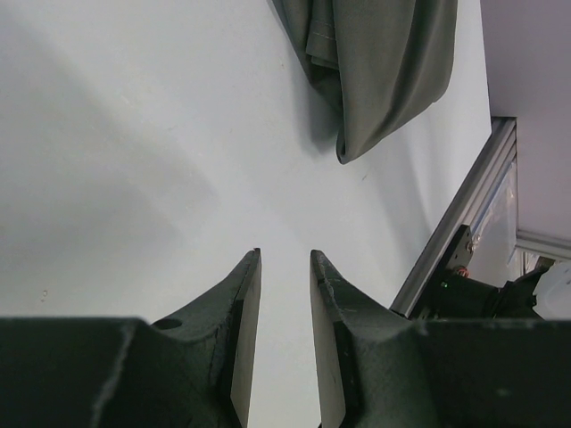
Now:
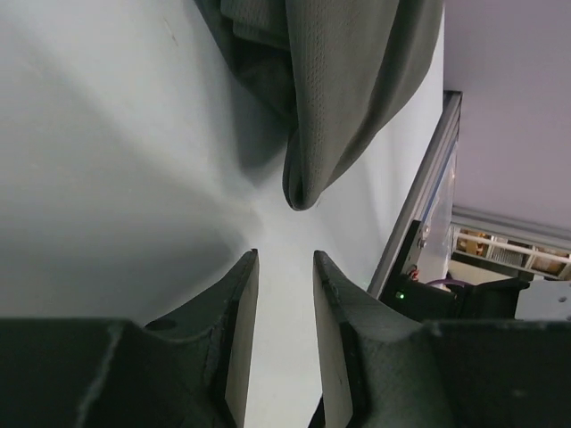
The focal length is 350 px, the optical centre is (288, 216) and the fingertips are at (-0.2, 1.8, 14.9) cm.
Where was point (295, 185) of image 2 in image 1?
[342, 145]
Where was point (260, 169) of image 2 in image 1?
[325, 142]
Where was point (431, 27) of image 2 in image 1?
[444, 49]
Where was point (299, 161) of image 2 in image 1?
[343, 132]
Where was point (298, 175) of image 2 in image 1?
[343, 139]
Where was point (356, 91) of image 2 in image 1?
[378, 93]
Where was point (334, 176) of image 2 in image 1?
[367, 145]
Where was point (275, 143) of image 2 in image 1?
[334, 127]
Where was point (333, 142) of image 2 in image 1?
[363, 121]
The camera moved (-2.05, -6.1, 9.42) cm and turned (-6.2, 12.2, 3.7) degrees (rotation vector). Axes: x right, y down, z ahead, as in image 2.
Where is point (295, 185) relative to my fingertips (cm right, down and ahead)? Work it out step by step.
Match in image 1: (342, 145)
Lens distortion: small
Corrected for the turn = (342, 145) rotated by (6.2, -12.2, -3.7) degrees = (261, 104)
Shift in y = 104 - 185 = -81 px
Pixels from centre = 104 - 216 = -112 px
Depth = (focal length · move down - pixels from centre · move ahead) / shift = (350 · (-6.1) - (-112) · 9.42) / (-81) = (-2135 - (-1055.04)) / (-81) = -1079.96 / (-81) = 13.3 cm
Right of the camera = (x - centre x) · depth / focal length = (295 - 288) · 13.3 / 350 = 0.3 cm
Down from the camera = (y - centre y) · depth / focal length = (185 - 216) · 13.3 / 350 = -1.2 cm
From the fingertips = (right, down, depth) - fingertips = (0.3, -1.2, 13.3) - (-0.2, 1.8, 14.9) = (0.5, -3.0, -1.6) cm
Between the fingers? no
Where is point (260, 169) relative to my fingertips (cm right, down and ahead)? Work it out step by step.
Match in image 1: (325, 142)
Lens distortion: small
Corrected for the turn = (325, 142) rotated by (6.2, -12.2, -3.7) degrees = (244, 101)
Shift in y = 101 - 169 = -68 px
Pixels from centre = 101 - 216 = -115 px
Depth = (focal length · move down - pixels from centre · move ahead) / shift = (350 · (-6.1) - (-115) · 9.42) / (-68) = (-2135 - (-1083.3)) / (-68) = -1051.7 / (-68) = 15.5 cm
Right of the camera = (x - centre x) · depth / focal length = (260 - 288) · 15.5 / 350 = -1.2 cm
Down from the camera = (y - centre y) · depth / focal length = (169 - 216) · 15.5 / 350 = -2.1 cm
From the fingertips = (right, down, depth) - fingertips = (-1.2, -2.1, 15.5) - (-0.2, 1.8, 14.9) = (-1.0, -3.9, 0.6) cm
Between the fingers? no
